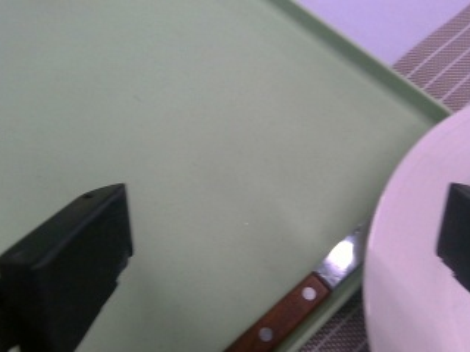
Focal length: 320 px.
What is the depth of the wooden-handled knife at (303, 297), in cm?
14.9
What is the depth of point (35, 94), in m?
0.23
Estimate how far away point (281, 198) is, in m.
0.18
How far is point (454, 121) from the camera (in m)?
0.16
